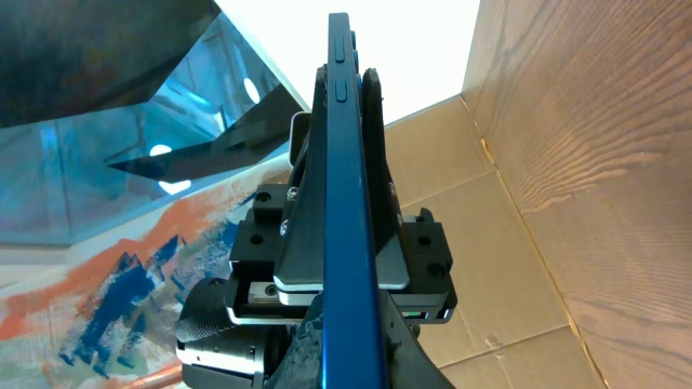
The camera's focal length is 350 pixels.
I'd like the distance from the camera to the spot at 243,69. Roughly 0.661 metres.
Tell me the distance from the camera to the spot at 154,89. Roughly 0.632 metres.
Distance of the spot at 519,352 from the lens? Roughly 0.792 metres.
Tell me how far it is between the spot at 519,352 and the spot at 292,320. Roughly 0.828 metres.
How far away does the spot at 144,108 sit from the point where this was shot? Roughly 0.671 metres.
If you measured straight from the spot at 537,124 to the spot at 144,108 with a ruler, what would you get? Roughly 0.706 metres.
